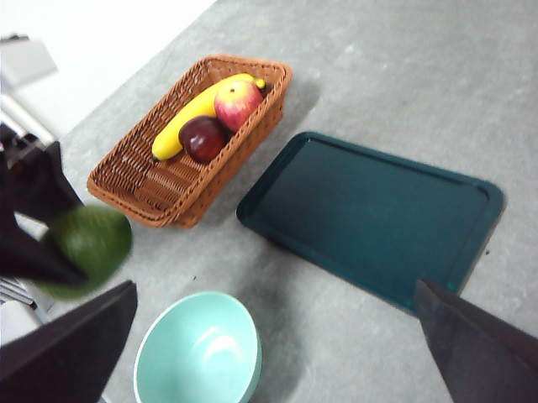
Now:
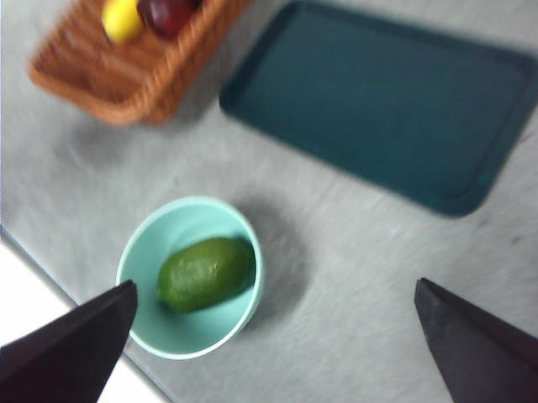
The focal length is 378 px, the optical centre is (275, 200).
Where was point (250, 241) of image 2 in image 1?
[251, 331]
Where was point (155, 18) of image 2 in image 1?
[193, 146]
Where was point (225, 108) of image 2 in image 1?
[241, 217]
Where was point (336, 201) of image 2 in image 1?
[328, 300]
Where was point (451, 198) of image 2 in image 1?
hidden
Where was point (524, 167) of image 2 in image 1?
[488, 277]
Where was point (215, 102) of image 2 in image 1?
[234, 211]
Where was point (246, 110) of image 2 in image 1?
[258, 219]
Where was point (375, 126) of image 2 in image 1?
[362, 236]
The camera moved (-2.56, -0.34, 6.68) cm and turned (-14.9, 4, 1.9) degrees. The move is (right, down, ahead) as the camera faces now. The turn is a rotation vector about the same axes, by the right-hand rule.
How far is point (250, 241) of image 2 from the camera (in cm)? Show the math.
Same point in image 1: (251, 331)
Lens distortion: small
With the camera's turn undone = (251, 331) rotated by (14.9, -4, -1.9) degrees = (229, 229)
Shift in x = 229 - 250 = -21 px
Pixels from centre = 229 - 275 = -46 px
Depth = (focal length · move right - pixels from centre · move ahead) / shift = (378 · (-2.56) - (-46) · 6.68) / (-21) = (-967.68 - (-307.28)) / (-21) = -660.4 / (-21) = 31.4 cm
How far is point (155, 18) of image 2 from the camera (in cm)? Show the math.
Same point in image 1: (193, 146)
Lens distortion: small
With the camera's turn undone = (193, 146) rotated by (14.9, -4, -1.9) degrees = (154, 41)
Shift in y = 41 - 18 = 23 px
Pixels from centre = 41 - 200 = -159 px
Depth = (focal length · move down - pixels from centre · move ahead) / shift = (378 · (-0.34) - (-159) · 6.68) / 23 = (-128.52 - (-1062.12)) / 23 = 933.6 / 23 = 40.6 cm
